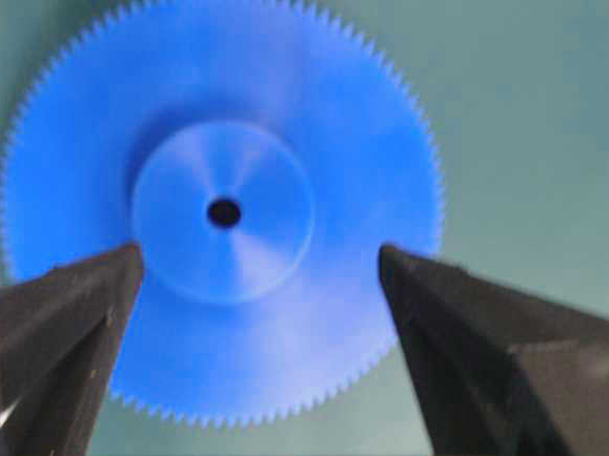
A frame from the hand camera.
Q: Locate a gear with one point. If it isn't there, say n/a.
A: [225, 151]
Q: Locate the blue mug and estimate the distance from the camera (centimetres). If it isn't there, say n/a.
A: n/a
